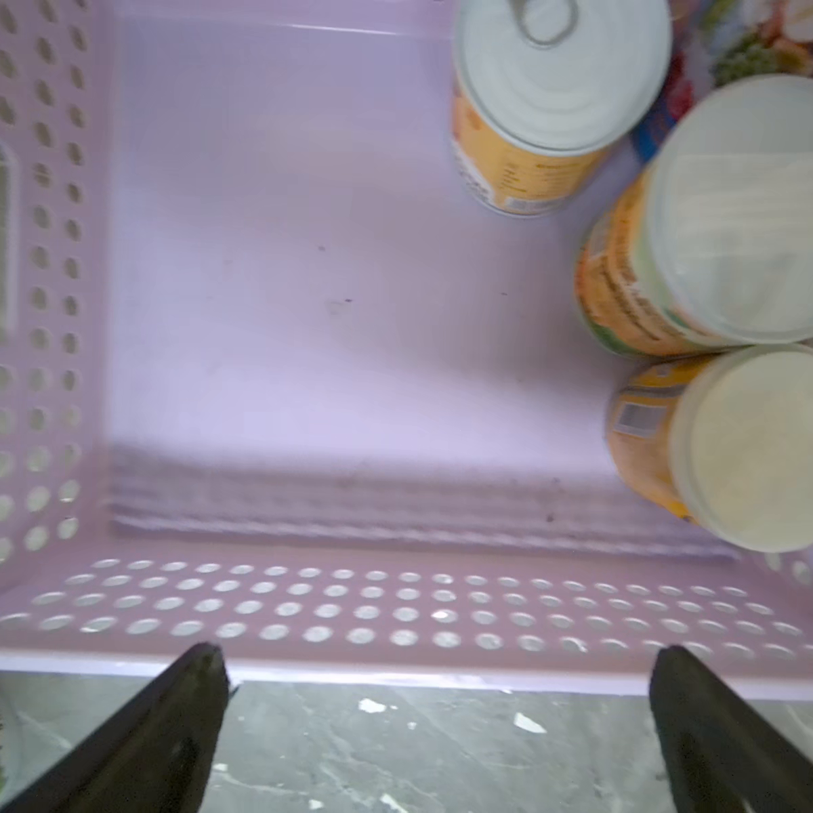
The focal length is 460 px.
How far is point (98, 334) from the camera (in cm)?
21.7
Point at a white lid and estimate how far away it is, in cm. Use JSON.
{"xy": [564, 97], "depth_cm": 16.0}
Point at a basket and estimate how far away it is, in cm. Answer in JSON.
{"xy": [252, 433], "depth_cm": 22.1}
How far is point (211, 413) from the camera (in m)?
0.22
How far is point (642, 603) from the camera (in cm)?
19.5
